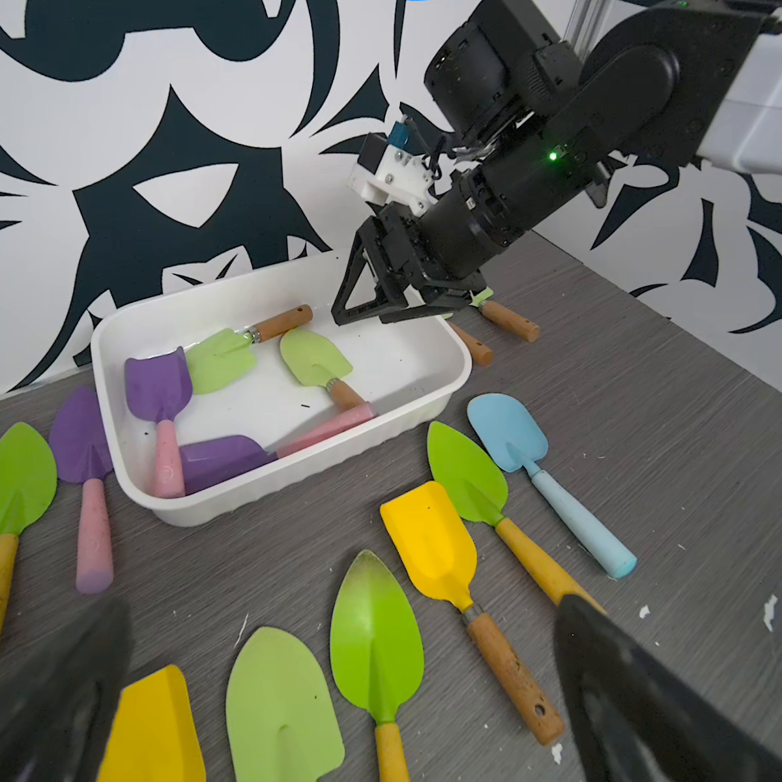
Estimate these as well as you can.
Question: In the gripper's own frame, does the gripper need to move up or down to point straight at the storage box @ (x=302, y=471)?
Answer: The gripper should go down.

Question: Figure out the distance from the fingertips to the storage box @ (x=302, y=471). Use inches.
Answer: My estimate: 11.8 in.

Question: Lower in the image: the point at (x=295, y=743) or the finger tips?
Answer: In the image, the point at (x=295, y=743) appears lower than the finger tips.

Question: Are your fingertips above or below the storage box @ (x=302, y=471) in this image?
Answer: In the image, the fingertips are below the storage box @ (x=302, y=471).

